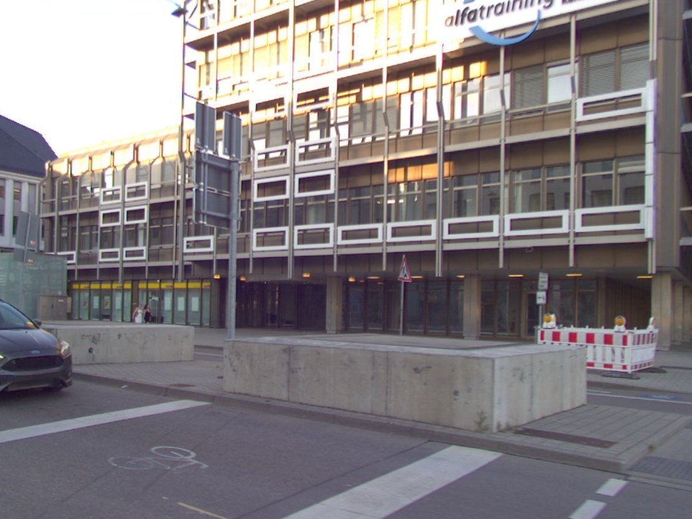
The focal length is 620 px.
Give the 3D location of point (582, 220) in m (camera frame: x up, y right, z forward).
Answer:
(1.35, 8.49, 24.40)

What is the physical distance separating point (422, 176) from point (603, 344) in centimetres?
1416

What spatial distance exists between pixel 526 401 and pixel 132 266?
36.0 m

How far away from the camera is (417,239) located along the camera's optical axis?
27.3 m

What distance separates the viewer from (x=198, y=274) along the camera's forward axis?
3466 centimetres

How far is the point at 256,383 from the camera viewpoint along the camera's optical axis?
825cm

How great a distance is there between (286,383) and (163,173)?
115ft

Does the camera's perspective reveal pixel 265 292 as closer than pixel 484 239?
No

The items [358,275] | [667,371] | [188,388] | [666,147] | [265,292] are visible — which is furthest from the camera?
[265,292]

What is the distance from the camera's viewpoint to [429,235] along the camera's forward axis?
27.8 meters

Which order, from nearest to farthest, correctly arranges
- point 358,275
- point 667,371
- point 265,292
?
1. point 667,371
2. point 358,275
3. point 265,292

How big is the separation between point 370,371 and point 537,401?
6.39 ft

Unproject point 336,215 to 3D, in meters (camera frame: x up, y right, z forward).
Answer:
(2.00, -0.52, 29.34)

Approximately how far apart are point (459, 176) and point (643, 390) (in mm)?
15419

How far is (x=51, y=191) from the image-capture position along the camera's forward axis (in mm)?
46289

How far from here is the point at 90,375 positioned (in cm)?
987

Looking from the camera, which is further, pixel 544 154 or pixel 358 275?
pixel 358 275

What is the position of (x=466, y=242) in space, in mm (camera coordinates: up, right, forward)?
(659, 4965, 27274)

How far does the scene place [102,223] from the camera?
136ft

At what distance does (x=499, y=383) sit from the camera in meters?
6.54

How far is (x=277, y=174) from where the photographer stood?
3112 centimetres

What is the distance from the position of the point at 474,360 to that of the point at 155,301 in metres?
36.0

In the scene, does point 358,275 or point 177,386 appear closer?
point 177,386
